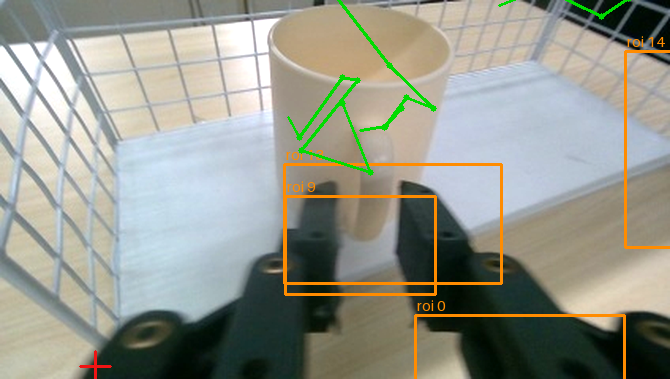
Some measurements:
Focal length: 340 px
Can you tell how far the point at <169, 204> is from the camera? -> 19.6 cm
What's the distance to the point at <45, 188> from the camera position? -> 12.2 cm
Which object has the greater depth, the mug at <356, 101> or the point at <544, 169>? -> The point at <544, 169>
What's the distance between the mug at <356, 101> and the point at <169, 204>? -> 13.6 cm
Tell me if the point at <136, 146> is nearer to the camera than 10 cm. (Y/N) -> N
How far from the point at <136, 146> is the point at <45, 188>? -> 11.4 cm
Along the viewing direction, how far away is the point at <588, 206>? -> 23.6 cm
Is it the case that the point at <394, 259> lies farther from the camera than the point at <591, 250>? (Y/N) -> N
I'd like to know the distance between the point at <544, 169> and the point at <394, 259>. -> 13.5 cm
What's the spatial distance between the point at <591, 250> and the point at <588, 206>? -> 4.1 cm
